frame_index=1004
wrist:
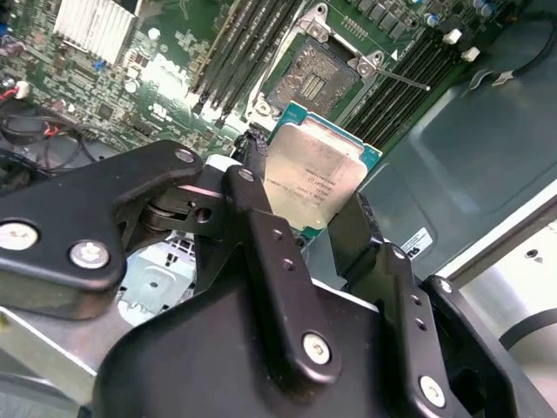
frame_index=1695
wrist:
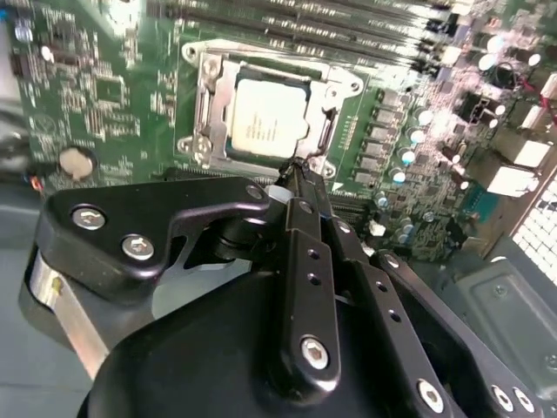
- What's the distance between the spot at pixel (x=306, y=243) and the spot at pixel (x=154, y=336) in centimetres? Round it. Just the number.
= 5
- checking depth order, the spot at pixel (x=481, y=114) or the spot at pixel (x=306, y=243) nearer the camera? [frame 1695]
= spot at pixel (x=306, y=243)
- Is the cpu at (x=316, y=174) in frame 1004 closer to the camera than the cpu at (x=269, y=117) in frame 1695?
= yes
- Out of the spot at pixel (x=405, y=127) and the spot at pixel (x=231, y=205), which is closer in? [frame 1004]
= spot at pixel (x=231, y=205)
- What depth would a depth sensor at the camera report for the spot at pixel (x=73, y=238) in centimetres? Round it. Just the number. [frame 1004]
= 6
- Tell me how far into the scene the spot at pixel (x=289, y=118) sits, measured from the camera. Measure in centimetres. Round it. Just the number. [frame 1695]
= 20
